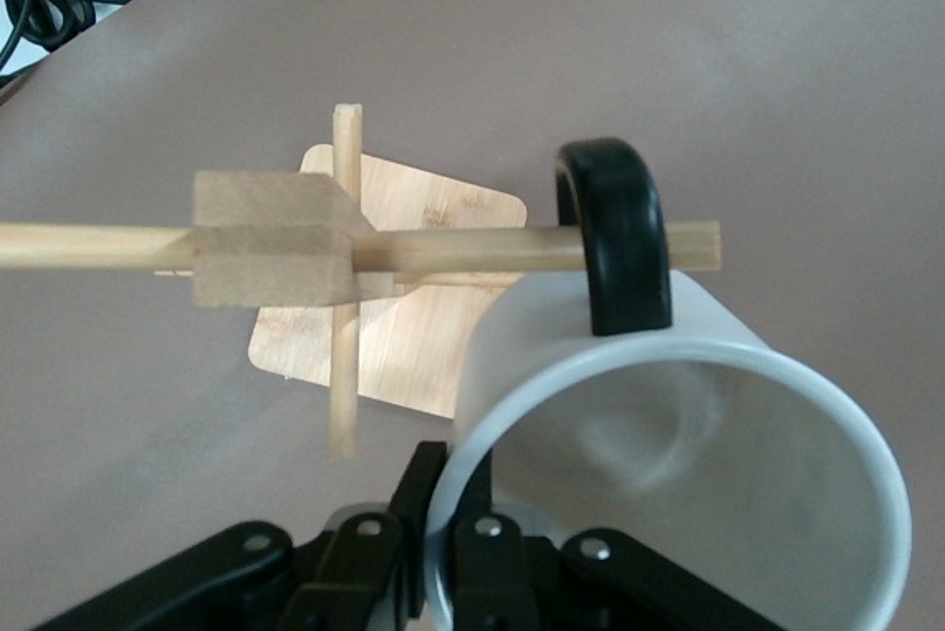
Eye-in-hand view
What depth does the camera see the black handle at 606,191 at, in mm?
It's roughly 120 millimetres from the lens.

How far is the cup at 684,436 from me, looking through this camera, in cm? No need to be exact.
Close to 20 centimetres.

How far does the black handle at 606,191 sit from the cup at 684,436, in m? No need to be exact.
Roughly 0.12 metres in a straight line.

